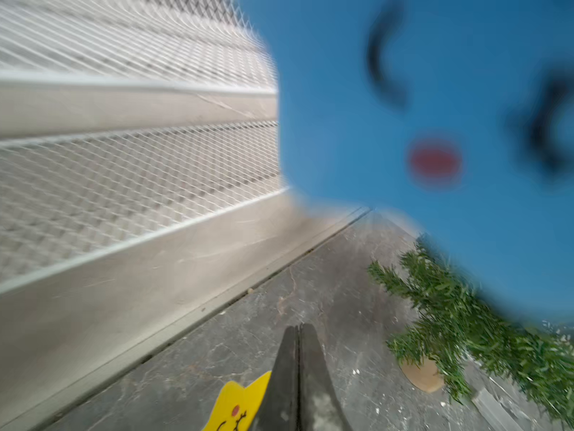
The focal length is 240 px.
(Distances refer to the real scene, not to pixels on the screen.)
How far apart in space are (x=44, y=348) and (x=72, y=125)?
23.3 centimetres

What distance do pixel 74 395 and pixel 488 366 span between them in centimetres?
47.2

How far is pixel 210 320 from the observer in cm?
40.7

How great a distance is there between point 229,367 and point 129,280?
0.593 feet

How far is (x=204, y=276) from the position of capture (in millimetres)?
402

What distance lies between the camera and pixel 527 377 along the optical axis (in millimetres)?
229

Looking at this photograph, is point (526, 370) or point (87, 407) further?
point (87, 407)

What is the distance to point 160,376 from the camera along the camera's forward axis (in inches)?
13.23

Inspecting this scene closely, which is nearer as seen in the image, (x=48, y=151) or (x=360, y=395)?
(x=48, y=151)

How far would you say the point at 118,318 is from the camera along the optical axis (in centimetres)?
32.3

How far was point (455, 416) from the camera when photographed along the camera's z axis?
1.237 ft

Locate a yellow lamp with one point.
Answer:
[236, 407]

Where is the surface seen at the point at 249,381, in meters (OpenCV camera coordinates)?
(-0.052, 0.221, 0.356)

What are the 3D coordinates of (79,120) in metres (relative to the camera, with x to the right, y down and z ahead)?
(-0.155, -0.067, 0.187)

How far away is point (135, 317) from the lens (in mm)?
342

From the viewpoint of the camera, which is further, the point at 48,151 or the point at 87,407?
the point at 87,407

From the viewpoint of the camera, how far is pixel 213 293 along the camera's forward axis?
442 millimetres

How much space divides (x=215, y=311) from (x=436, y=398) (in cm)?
38.7
